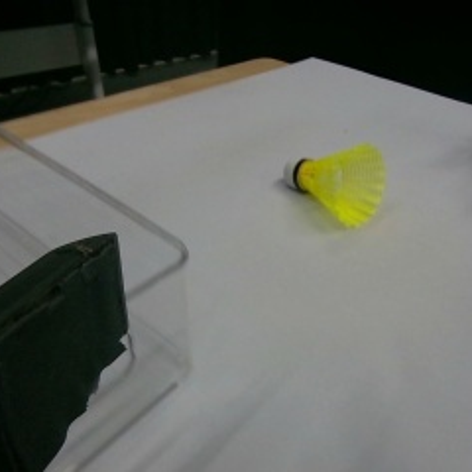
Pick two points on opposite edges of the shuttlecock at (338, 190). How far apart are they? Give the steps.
Real size ≈ 5.6 cm
Opposite edges: (330, 155), (347, 224)
Apparent size = √((347 - 330)² + (224 - 155)²) = 71 px
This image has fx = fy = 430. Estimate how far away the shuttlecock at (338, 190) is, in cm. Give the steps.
Distance = focal length × real size / apparent size = 430 × 5.6 / 71 = 33.9 cm
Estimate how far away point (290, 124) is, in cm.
48.2
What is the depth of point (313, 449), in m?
0.20
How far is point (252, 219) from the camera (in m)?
0.33
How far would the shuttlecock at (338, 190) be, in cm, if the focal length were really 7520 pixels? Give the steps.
Distance = focal length × real size / apparent size = 7520 × 5.6 / 71 = 593.1 cm
